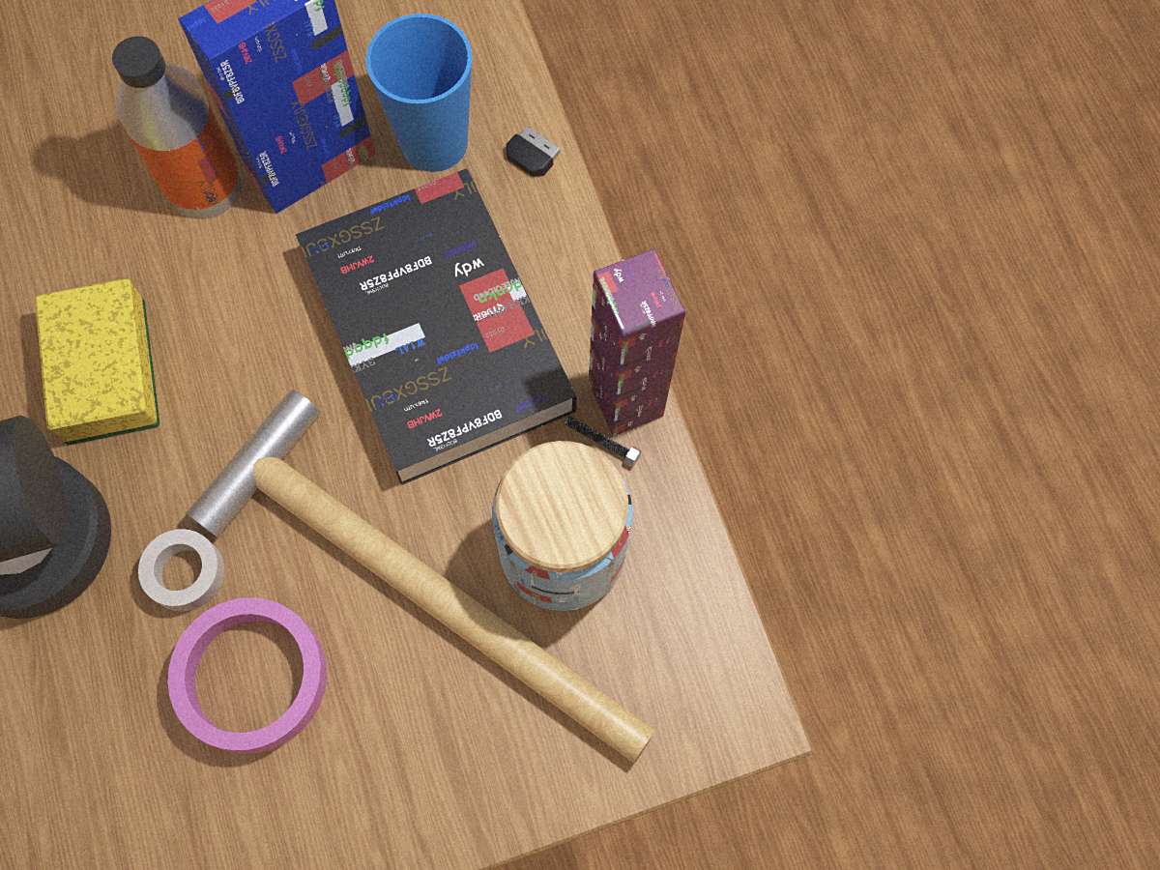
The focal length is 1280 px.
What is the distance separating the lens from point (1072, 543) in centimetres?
179.1

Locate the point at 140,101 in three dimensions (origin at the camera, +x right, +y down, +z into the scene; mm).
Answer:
(-285, -216, 828)

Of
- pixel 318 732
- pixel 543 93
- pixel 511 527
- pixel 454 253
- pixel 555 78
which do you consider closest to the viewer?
pixel 511 527

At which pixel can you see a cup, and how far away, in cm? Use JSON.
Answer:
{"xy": [423, 72], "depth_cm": 93.6}

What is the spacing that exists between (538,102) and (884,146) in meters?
1.14

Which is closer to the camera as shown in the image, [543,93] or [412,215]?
[412,215]

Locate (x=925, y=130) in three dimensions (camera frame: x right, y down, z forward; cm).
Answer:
(54.2, -47.9, 200.5)

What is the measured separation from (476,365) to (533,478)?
14.4 centimetres

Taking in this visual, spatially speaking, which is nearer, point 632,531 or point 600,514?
point 600,514

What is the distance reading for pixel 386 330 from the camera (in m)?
0.89

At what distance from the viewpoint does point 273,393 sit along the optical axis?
35.75 inches

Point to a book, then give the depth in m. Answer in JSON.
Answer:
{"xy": [436, 325], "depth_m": 0.891}

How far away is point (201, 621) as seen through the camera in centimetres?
83.1

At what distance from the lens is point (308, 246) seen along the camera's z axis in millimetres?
910

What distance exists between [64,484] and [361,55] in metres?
0.40

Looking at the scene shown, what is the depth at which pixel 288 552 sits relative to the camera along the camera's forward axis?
0.87 metres

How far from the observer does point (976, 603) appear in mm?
1763

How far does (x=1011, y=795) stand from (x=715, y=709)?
1011mm

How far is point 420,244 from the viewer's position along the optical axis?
0.91 m
